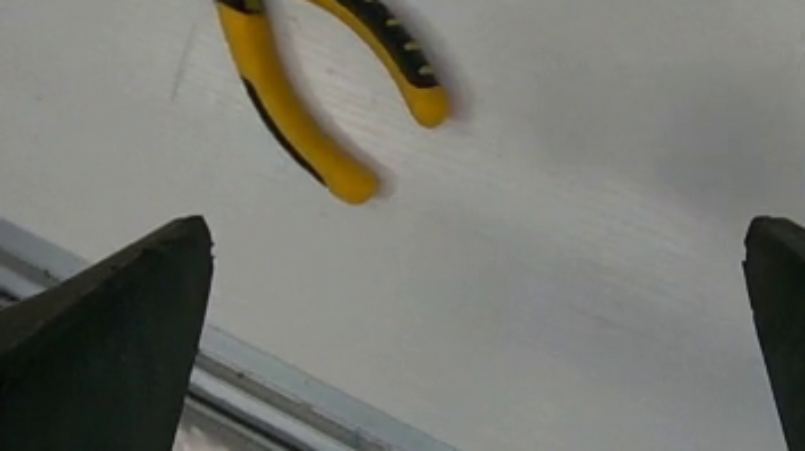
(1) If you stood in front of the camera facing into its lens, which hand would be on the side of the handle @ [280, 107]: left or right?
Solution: right
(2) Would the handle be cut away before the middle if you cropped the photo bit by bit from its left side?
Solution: yes
